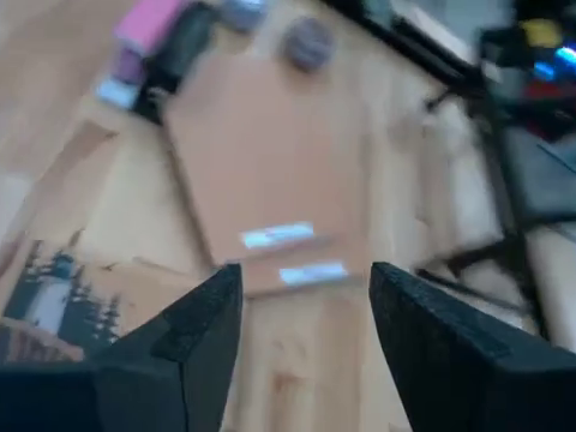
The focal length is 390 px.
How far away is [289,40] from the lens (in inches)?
19.44

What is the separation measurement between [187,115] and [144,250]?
0.482 feet

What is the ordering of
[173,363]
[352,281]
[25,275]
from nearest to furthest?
[173,363] → [25,275] → [352,281]

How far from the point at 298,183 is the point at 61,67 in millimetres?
244

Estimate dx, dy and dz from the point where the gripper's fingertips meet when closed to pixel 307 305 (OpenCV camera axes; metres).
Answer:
(0.011, 0.065, 0.255)

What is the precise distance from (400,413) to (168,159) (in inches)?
12.69

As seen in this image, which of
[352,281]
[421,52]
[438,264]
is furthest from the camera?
[421,52]

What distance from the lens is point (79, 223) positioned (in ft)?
0.94

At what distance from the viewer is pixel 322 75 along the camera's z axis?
0.52 m

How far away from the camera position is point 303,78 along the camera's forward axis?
49.7cm

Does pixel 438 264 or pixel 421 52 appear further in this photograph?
pixel 421 52

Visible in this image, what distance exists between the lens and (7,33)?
31.4 cm

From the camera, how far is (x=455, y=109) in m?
0.69

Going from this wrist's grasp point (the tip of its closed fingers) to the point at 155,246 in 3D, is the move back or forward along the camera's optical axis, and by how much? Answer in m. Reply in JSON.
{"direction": "forward", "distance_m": 0.200}

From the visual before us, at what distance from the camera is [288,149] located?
432 mm

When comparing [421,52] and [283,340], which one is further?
[421,52]

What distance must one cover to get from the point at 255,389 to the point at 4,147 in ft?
0.87

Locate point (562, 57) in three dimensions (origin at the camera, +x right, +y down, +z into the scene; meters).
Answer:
(0.288, -0.167, 0.415)

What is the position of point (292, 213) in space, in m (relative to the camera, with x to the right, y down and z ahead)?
(0.004, -0.003, 0.399)

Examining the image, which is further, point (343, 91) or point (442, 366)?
point (343, 91)

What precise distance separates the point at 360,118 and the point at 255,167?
20.4cm

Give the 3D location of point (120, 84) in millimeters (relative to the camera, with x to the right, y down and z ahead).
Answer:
(-150, -118, 342)

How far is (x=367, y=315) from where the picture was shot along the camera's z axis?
0.40 metres

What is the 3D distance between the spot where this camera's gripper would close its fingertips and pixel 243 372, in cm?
22.8

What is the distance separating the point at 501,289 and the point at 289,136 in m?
0.36

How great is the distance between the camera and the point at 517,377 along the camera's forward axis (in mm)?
54

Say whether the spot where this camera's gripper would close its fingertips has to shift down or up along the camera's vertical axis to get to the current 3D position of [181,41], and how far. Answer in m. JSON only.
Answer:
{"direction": "up", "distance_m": 0.174}
